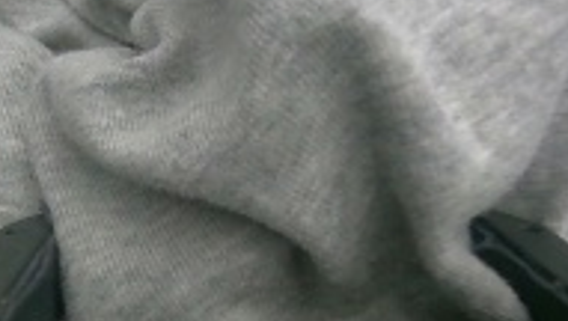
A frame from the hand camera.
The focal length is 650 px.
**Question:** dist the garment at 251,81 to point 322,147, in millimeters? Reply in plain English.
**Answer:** The straight-line distance between the garment at 251,81 and point 322,147 is 13mm.

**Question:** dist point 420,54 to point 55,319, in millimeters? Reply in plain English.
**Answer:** The straight-line distance between point 420,54 and point 55,319 is 63mm.

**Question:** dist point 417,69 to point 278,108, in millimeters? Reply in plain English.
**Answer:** The straight-line distance between point 417,69 and point 278,108 is 18mm.

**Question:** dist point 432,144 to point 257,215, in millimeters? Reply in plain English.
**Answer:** The straight-line distance between point 432,144 and point 257,215 is 25mm.

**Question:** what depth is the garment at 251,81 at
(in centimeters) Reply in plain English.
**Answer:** The garment at 251,81 is at a depth of 8.5cm.

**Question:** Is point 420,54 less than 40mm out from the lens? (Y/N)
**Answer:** N

